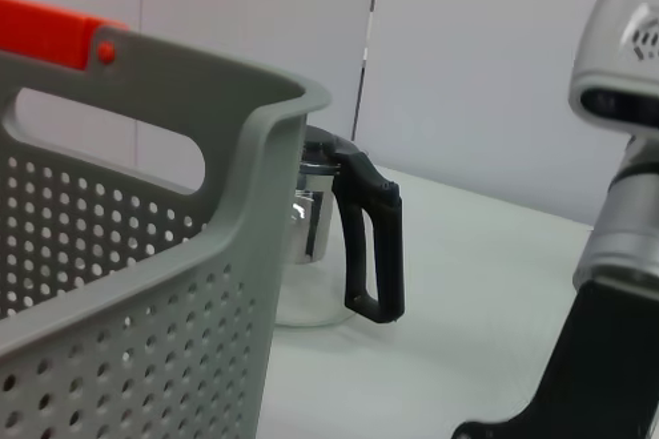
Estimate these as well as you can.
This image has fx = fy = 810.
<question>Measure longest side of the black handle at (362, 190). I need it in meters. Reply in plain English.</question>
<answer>That's around 0.109 meters.</answer>
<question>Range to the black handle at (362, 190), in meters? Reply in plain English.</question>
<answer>About 0.494 meters.</answer>
